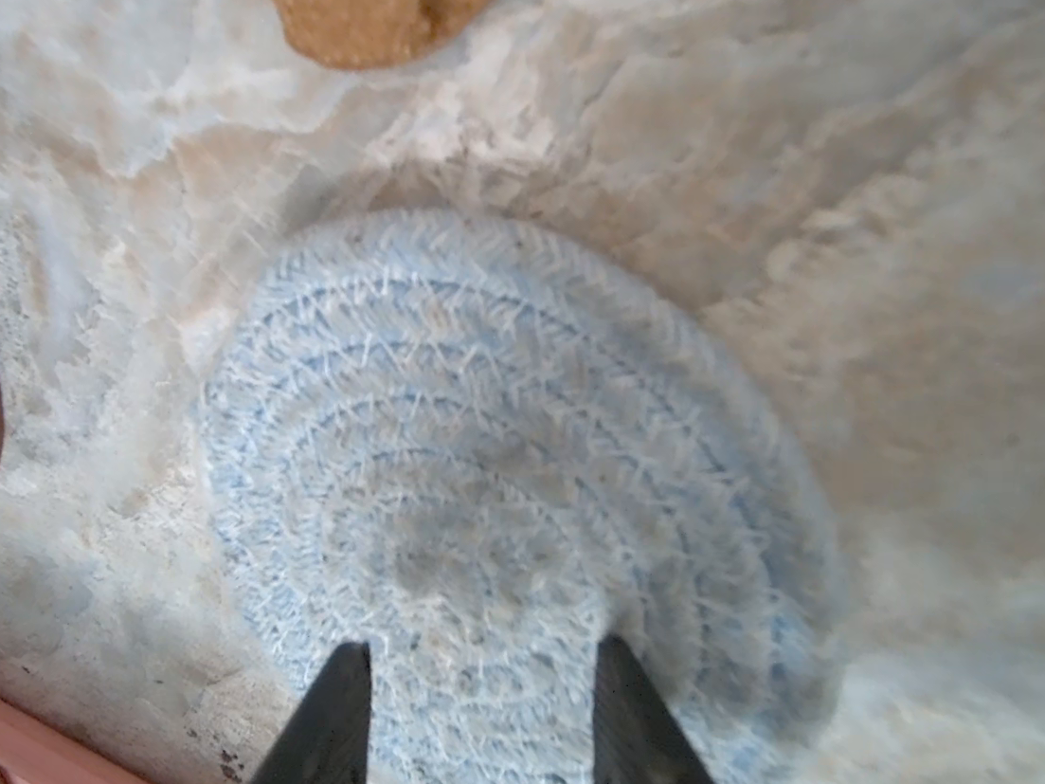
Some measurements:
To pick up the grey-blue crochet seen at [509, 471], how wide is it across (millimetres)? 100 millimetres
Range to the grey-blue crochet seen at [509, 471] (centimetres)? 8.9 centimetres
